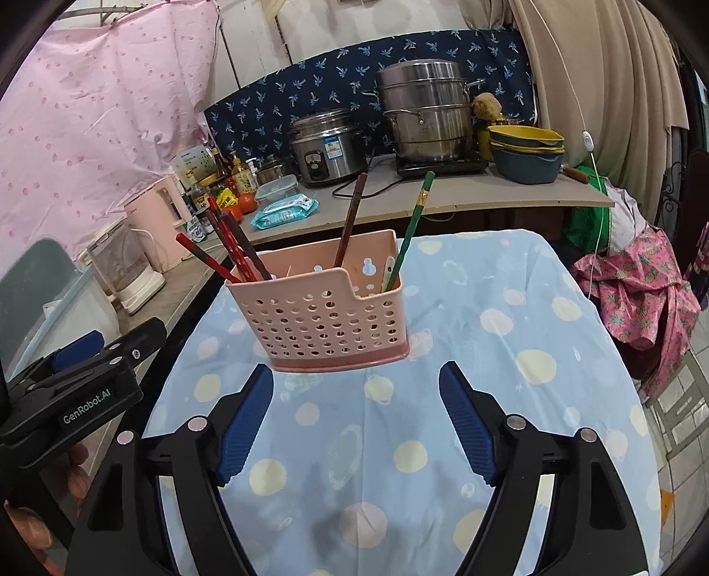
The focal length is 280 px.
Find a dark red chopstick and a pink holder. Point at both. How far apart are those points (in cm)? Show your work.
Dark red chopstick: at (200, 254), depth ≈ 23.4 cm
Pink holder: at (313, 318), depth ≈ 28.9 cm
Difference in the image plane ≈ 12.4 cm
Depth difference = 28.9 - 23.4 = 5.5 cm
Distance = sqrt(difference in the image plane^2 + depth difference^2) = sqrt(12.4^2 + 5.5^2) = 13.6 cm
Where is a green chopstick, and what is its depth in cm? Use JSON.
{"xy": [422, 199], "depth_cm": 26.3}
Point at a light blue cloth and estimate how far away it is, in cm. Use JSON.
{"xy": [493, 302], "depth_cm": 35.6}
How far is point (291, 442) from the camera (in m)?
0.272
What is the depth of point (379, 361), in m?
0.331
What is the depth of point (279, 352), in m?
0.332
